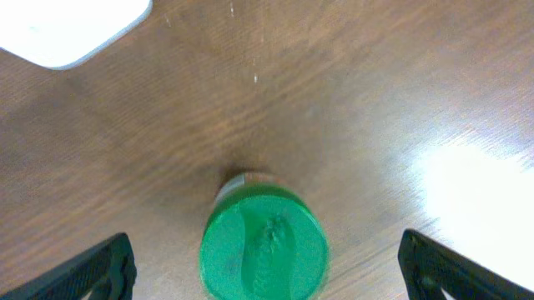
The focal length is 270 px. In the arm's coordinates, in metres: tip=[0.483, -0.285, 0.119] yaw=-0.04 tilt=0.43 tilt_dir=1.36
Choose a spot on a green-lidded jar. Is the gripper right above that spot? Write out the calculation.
Green-lidded jar: at (264, 262)
Where the gripper would land: (260, 218)
Offset right in the image ≈ 0.002 m
Offset up in the image ≈ -0.022 m
Image right, in the arm's axes = (cos(yaw), sin(yaw)) = (cos(-0.04), sin(-0.04)) = (0.999, -0.040)
Image up, in the arm's axes = (-sin(yaw), cos(yaw)) = (0.040, 0.999)
Move = offset right * image right + offset up * image up = 0.002 * (0.999, -0.040) + (-0.022) * (0.040, 0.999) = (0.001, -0.022) m
Goal = tip + move = (0.483, -0.285) + (0.001, -0.022) = (0.484, -0.307) m
Distance to move = sqrt(0.001^2 + (-0.022)^2) = 0.022 m
Lined up (within 0.02 m)? 0.022 >= 0.02, so no
